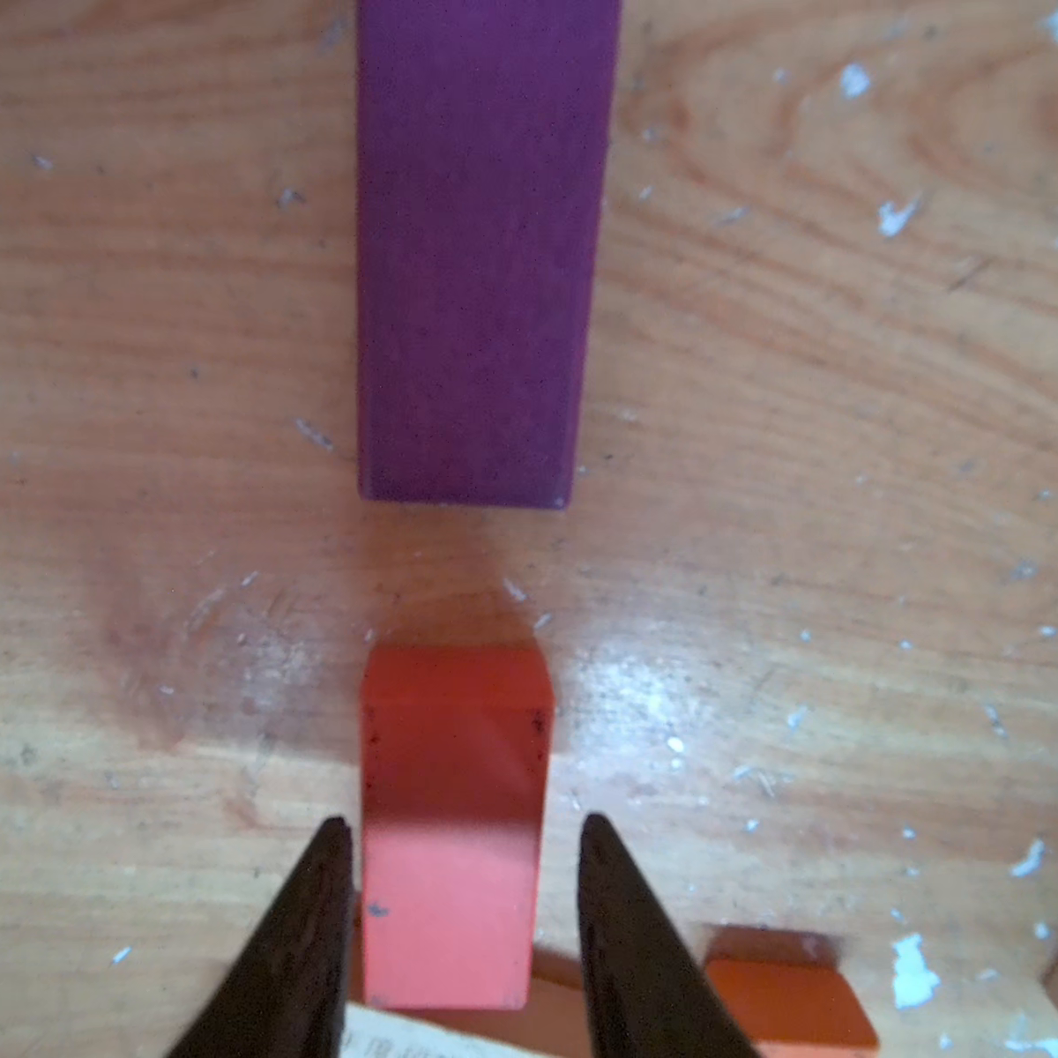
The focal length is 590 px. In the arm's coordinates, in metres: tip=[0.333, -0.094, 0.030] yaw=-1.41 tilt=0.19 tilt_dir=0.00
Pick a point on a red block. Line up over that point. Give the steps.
Red block: at (448, 825)
Where the gripper would land: (464, 846)
Offset right in the image ≈ -0.002 m
Offset up in the image ≈ 0.007 m
Image right, in the arm's axes = (cos(yaw), sin(yaw)) = (cos(-1.41), sin(-1.41)) = (0.160, -0.987)
Image up, in the arm's axes = (-sin(yaw), cos(yaw)) = (0.987, 0.160)
Move = offset right * image right + offset up * image up = -0.002 * (0.160, -0.987) + 0.007 * (0.987, 0.160) = (0.007, 0.003) m
Target = tip + move = (0.333, -0.094) + (0.007, 0.003) = (0.340, -0.091) m
Distance to move = sqrt(0.007^2 + 0.003^2) = 0.008 m
Lined up before the move (within 0.02 m)? 0.008 < 0.02, so yes
